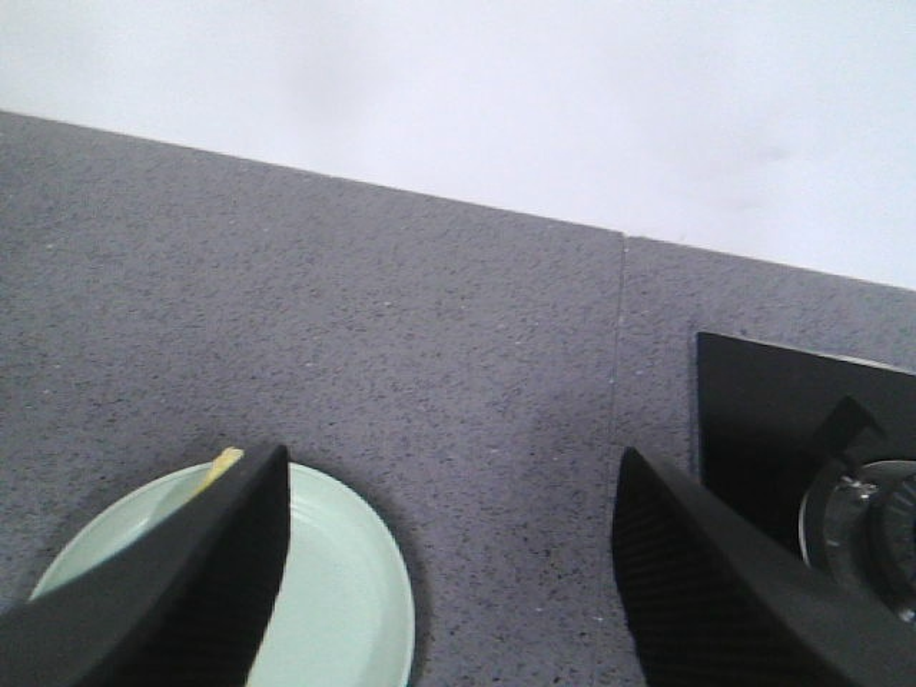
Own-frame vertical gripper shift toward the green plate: Down.
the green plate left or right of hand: Left.
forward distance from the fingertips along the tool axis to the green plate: 185 mm.
